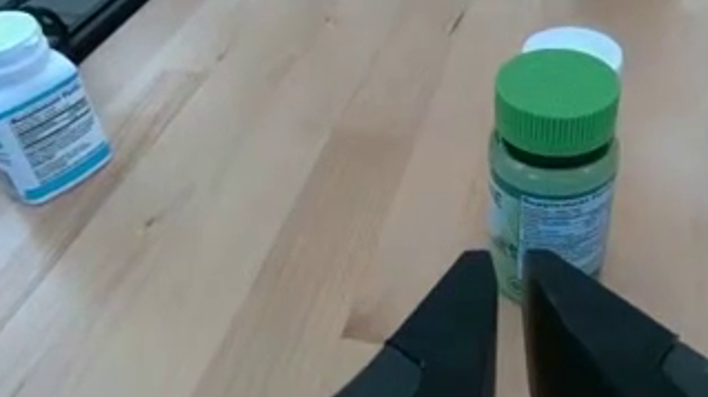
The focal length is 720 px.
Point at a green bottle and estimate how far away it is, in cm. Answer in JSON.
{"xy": [555, 187], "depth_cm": 25.1}
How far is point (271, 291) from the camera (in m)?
0.307
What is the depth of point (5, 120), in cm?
32.7
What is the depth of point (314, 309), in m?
0.299
